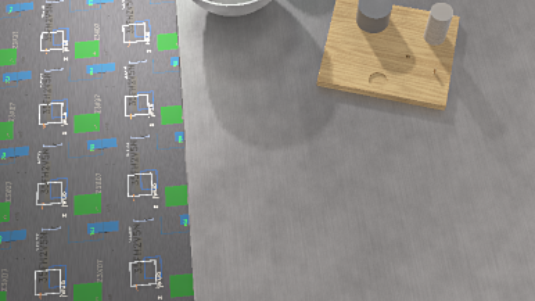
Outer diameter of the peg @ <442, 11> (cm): 3.0
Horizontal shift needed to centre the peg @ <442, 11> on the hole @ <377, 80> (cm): 10.8
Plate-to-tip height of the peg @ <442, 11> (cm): 5.9
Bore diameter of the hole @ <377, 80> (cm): 2.5
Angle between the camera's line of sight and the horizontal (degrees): 65
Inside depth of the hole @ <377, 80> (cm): 0.3
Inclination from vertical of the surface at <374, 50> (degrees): 90
